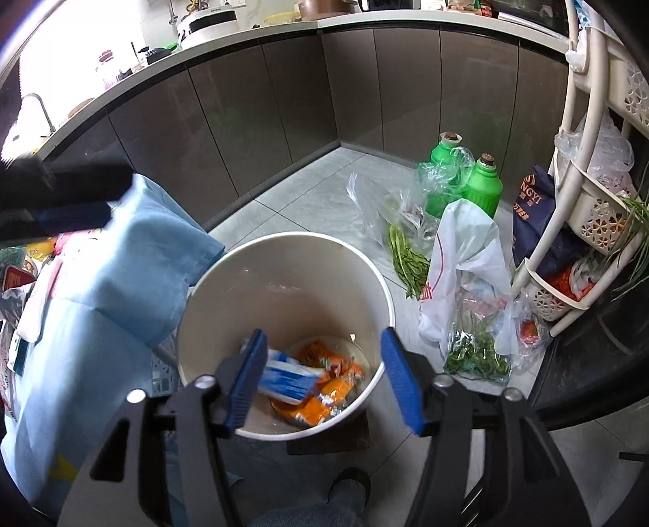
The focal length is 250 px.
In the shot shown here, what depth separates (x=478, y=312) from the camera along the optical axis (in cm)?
61.4

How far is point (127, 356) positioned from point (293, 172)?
1265mm

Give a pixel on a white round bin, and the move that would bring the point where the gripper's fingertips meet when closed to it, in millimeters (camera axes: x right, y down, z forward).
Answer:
(226, 284), offset (-110, -21, 132)

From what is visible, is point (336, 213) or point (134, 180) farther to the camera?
point (336, 213)

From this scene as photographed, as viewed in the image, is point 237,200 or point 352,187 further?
point 237,200

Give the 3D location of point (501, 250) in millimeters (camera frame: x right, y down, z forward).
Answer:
(431, -47, 500)

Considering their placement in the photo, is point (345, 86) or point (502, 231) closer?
point (502, 231)

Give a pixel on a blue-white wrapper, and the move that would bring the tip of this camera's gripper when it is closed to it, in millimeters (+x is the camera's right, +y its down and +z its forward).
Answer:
(284, 377), offset (-52, 96, 157)

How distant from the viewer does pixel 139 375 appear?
136 millimetres

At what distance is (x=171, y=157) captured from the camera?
2.479ft

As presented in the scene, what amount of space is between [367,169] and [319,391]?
3.730 feet

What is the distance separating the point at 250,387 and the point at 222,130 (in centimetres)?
106.7

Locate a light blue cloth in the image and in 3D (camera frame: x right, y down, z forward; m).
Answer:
(113,275), at (-0.158, 0.004, 0.136)

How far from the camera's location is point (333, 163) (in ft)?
4.161

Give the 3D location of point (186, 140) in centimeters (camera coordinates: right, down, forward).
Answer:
(-54.2, -50.4, 76.4)

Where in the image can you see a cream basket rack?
[589, 220]

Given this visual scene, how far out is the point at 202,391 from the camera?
0.066 metres

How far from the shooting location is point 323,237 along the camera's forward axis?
9.53 inches

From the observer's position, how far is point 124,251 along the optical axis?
0.153 metres

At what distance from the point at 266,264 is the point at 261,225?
0.806m

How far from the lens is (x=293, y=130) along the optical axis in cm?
110.4
